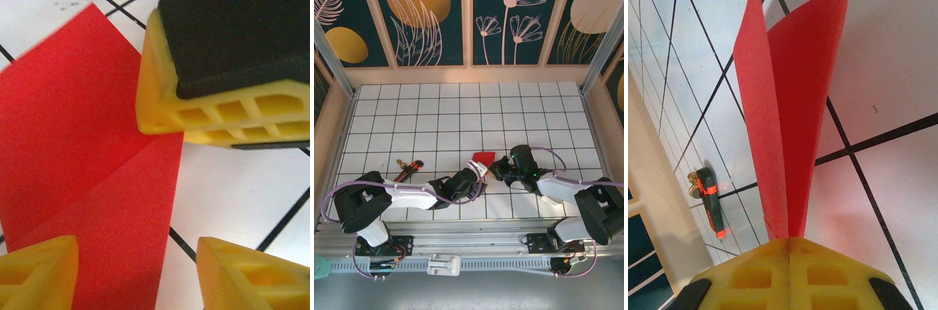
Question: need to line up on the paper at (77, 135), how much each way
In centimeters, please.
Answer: 3.5cm to the left and 1.5cm up, roughly.

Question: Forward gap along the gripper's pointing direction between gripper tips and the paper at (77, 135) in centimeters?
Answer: About 7.4cm.

